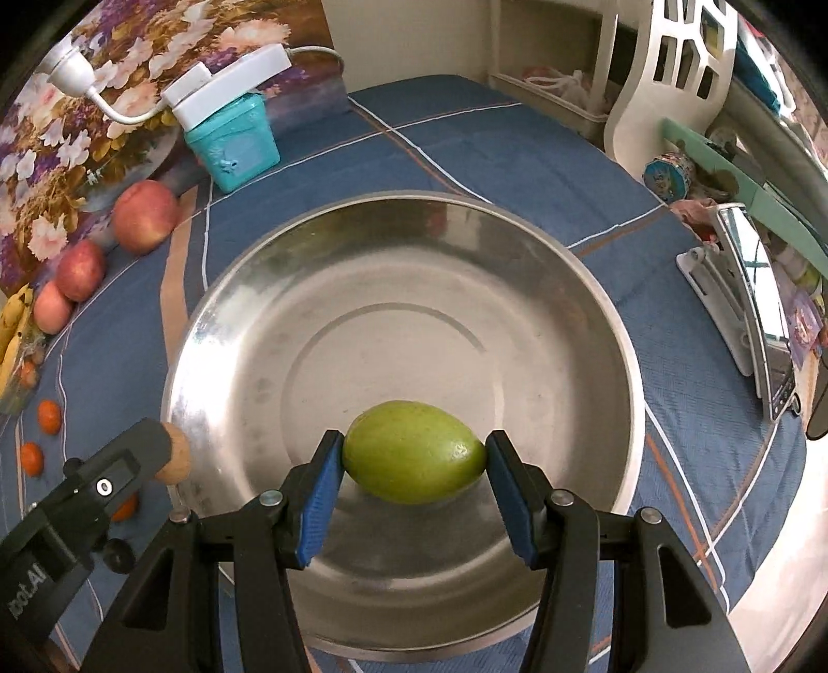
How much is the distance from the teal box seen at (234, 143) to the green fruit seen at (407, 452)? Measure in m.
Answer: 0.299 m
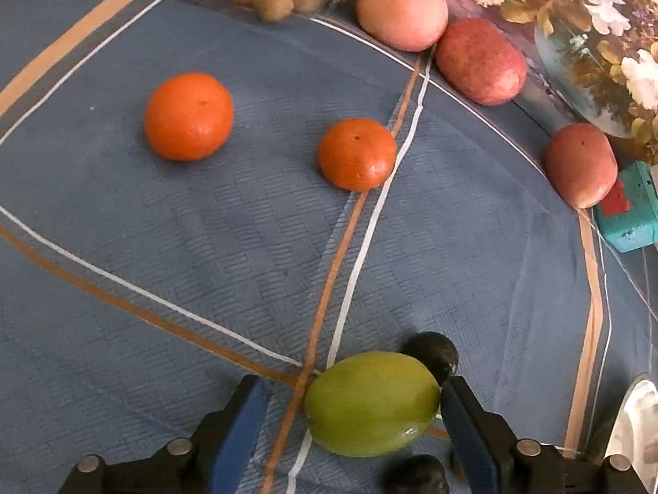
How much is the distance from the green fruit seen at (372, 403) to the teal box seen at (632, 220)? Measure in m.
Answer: 0.346 m
